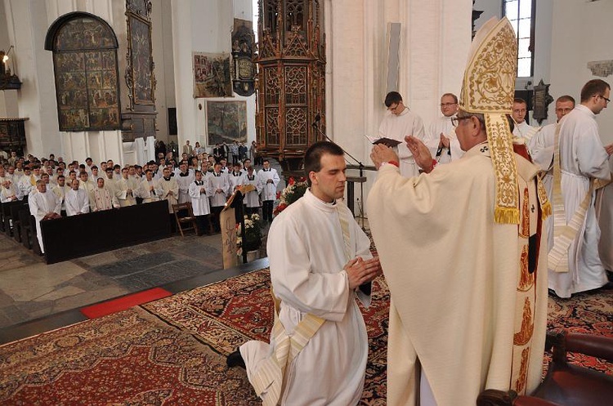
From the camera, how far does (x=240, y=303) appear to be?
5.54m

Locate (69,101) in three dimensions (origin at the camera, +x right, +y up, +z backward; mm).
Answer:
(-7473, 3201, -15344)

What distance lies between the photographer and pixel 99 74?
1477 centimetres

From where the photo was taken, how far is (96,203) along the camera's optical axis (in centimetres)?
1108

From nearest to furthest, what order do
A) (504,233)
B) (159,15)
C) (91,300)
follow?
(504,233) < (91,300) < (159,15)

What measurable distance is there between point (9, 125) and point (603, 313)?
1919cm

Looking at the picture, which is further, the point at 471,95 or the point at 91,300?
the point at 91,300

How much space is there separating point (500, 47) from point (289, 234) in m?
1.49

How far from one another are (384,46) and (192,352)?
7066mm

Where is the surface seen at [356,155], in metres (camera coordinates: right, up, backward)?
(1.02, 0.96, -9.85)

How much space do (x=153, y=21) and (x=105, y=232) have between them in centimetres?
2011

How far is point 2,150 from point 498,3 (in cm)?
2057

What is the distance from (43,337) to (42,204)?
19.4 feet

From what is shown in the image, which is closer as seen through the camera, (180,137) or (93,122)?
(93,122)

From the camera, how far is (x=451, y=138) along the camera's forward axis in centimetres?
645

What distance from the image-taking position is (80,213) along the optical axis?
976cm

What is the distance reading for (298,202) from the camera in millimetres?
3107

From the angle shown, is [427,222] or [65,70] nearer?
[427,222]

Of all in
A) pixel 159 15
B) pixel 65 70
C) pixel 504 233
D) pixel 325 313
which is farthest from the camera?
pixel 159 15

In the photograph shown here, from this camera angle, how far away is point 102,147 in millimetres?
15453

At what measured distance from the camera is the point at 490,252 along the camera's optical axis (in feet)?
6.97

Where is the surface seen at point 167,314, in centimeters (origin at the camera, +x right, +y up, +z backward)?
(-150, -121, -527)

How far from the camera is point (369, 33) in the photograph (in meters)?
9.30
